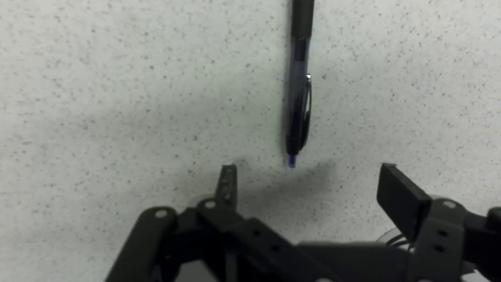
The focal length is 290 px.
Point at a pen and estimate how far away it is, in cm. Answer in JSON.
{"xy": [298, 98], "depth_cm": 17.8}
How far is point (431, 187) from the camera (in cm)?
22.9
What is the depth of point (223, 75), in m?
0.170
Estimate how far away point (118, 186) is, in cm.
18.3
